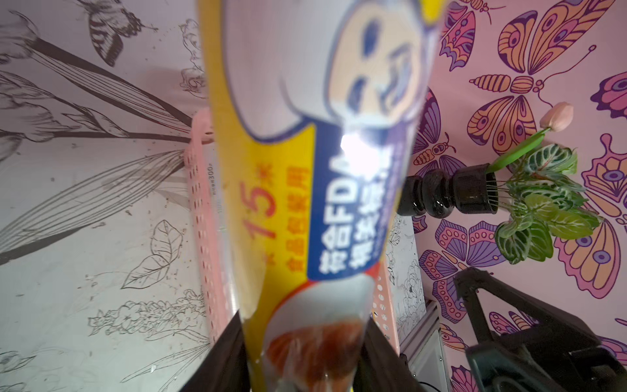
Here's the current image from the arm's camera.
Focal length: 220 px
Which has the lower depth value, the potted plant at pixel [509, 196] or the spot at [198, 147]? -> Pretty sure it's the spot at [198, 147].
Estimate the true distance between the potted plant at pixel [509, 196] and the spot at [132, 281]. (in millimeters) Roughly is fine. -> Somewhere around 572 millimetres.
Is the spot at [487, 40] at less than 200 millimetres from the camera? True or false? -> False
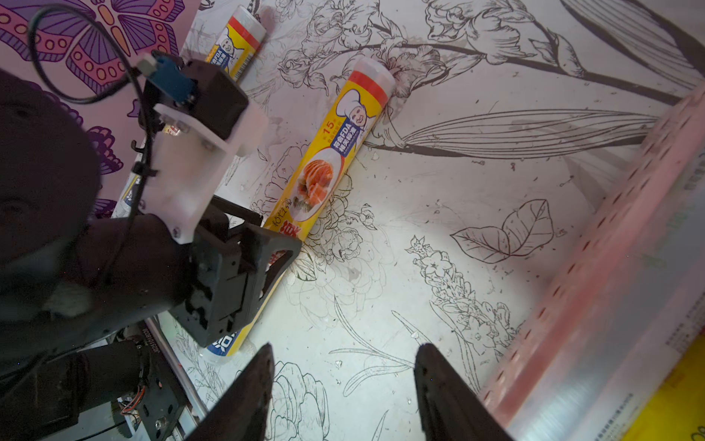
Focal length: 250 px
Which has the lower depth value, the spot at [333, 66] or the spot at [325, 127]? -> Pretty sure it's the spot at [325, 127].
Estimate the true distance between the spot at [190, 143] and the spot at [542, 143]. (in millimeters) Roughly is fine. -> Somewhere around 228 millimetres.
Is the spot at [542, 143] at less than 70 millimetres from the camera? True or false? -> False
